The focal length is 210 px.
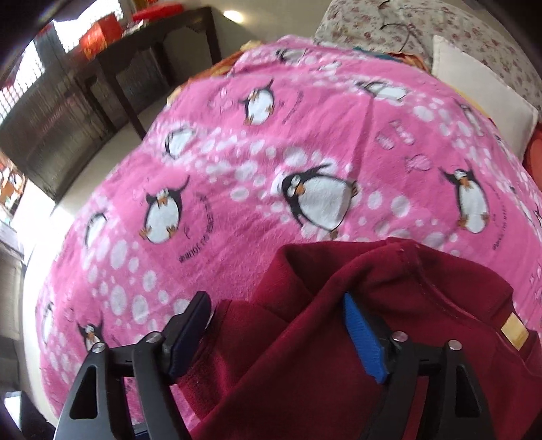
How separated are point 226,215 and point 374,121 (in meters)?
0.122

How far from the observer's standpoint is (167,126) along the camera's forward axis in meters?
0.223

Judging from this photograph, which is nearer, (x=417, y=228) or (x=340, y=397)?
(x=340, y=397)

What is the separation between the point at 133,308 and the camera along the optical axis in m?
0.120

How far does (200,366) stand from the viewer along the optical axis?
0.296 ft

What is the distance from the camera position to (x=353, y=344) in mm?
92

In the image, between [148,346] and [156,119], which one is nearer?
[148,346]

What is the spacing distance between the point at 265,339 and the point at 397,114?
0.557 feet

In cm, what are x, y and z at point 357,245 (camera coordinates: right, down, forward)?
(4.8, 0.3, 11.0)

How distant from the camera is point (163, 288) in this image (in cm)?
12.3

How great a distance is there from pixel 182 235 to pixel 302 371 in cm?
11.0

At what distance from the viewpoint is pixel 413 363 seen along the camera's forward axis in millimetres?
51

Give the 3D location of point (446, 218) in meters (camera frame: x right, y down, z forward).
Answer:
(0.110, -0.013, 0.097)

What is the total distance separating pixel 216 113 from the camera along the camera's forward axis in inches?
7.30

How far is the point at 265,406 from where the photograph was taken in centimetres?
7.6

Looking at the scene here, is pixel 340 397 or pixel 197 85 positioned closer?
pixel 340 397

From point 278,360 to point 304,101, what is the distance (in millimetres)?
173

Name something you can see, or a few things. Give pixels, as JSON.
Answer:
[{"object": "tan label", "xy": [515, 330]}]
